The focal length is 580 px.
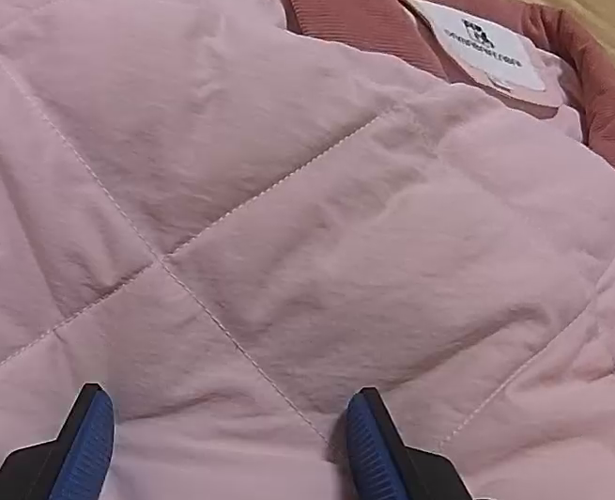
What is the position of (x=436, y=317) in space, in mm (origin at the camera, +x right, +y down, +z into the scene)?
(29, 15, 126)

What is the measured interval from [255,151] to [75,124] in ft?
0.135

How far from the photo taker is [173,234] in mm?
119

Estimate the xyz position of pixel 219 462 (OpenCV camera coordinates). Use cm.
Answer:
(-1.6, 4.1, 10.5)

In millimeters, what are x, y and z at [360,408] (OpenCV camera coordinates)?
(11, 30, 109)

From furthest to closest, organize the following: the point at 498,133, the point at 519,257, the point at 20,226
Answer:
the point at 498,133 → the point at 519,257 → the point at 20,226

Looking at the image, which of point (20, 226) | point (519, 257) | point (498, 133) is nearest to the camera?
point (20, 226)

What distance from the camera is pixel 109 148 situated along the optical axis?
0.120 meters

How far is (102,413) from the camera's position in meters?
0.100

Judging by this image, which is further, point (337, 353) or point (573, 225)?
point (573, 225)

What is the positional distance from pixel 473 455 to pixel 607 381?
0.166ft

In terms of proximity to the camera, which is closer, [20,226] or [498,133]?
[20,226]

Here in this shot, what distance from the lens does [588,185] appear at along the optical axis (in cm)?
16.7

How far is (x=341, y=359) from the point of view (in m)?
0.119

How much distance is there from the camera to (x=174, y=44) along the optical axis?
0.134m

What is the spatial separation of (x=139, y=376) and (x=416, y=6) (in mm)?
233

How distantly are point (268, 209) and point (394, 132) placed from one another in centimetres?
4.1

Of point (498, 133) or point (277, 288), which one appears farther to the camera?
point (498, 133)

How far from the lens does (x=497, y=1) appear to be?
0.321 m

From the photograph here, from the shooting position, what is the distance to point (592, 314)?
144 millimetres

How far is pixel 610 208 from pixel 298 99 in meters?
0.105

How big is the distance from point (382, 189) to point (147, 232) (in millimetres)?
56

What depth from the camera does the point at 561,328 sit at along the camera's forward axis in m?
0.137
